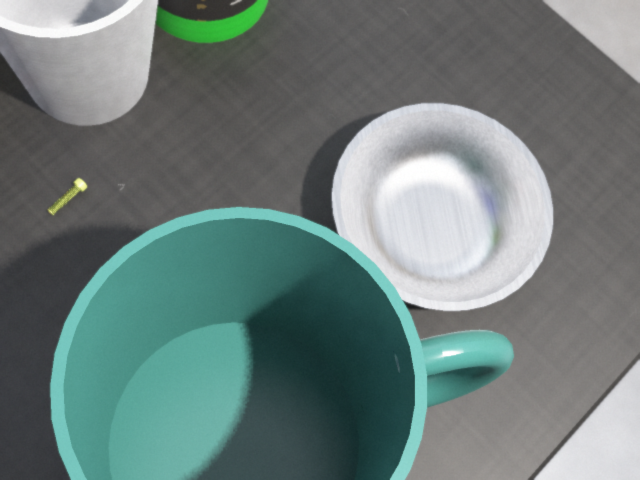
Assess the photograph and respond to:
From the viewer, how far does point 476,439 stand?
33.1cm

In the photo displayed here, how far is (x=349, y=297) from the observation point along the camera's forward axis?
0.264 metres

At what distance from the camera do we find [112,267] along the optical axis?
233 mm

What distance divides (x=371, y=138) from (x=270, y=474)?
12.4 cm

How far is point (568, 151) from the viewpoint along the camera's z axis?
376 mm

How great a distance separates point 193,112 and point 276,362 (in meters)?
0.104

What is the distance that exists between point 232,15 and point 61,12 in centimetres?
6.5

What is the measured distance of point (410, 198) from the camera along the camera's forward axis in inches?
14.05

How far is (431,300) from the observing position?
32.1 cm

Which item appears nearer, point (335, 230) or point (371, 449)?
point (371, 449)

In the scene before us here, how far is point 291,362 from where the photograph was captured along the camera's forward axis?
33.0 centimetres

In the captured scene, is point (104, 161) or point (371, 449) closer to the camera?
point (371, 449)

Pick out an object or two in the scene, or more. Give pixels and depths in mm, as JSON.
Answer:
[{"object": "mug", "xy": [251, 358], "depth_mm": 329}]

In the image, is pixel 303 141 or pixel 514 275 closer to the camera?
pixel 514 275

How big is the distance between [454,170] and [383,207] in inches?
1.25

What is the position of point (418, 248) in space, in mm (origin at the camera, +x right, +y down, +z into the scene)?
(36, 3, 350)

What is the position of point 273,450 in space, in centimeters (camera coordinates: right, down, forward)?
(-1.6, 7.1, 31.9)

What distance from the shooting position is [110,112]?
1.155 ft
